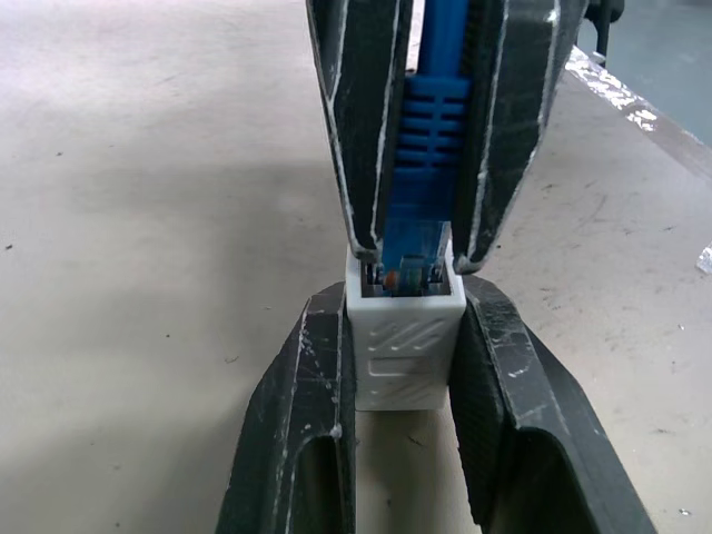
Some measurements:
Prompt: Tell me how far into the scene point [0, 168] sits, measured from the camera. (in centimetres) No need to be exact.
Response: about 14 cm

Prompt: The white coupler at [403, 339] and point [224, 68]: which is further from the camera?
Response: point [224, 68]

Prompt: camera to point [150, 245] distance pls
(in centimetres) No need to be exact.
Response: about 12 cm

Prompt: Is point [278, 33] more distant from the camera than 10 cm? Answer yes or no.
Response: yes

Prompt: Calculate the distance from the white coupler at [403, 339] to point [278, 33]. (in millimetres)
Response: about 200 mm

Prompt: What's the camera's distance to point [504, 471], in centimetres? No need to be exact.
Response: about 6 cm

